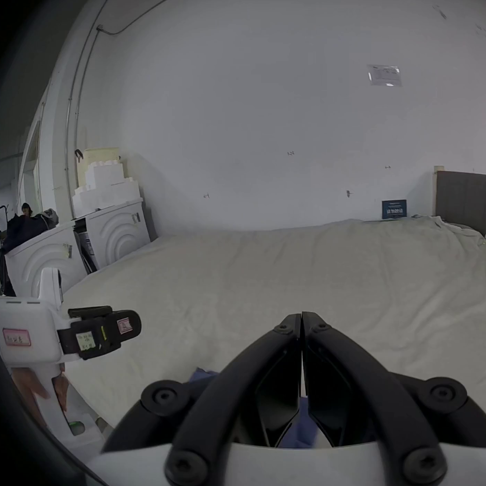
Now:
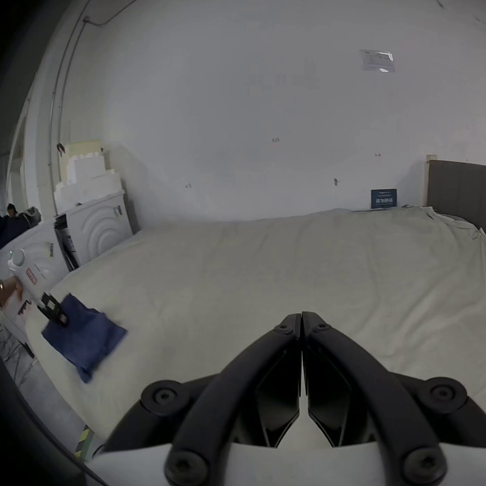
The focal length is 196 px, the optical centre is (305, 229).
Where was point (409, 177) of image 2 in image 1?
[418, 188]
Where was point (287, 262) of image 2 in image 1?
[304, 268]
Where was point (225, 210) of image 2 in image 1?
[242, 220]
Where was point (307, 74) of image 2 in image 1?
[319, 90]
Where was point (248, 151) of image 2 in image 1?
[264, 164]
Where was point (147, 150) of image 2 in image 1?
[165, 161]
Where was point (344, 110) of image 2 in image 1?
[355, 124]
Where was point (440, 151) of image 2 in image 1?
[448, 162]
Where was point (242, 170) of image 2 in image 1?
[258, 182]
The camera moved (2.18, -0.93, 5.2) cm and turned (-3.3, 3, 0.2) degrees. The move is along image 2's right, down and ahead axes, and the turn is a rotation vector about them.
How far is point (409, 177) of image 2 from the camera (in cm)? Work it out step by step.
In image 1: (418, 188)
Lens distortion: too large to triangulate
Depth by eye ≈ 112.0 cm
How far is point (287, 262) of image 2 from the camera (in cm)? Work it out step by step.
In image 1: (304, 268)
Lens distortion: small
Corrected for the turn = (304, 268) rotated by (3.3, -3, -0.2) degrees = (294, 256)
Shift in x = 294 − 287 = 7 px, too small to triangulate
Depth by eye ≈ 62.7 cm
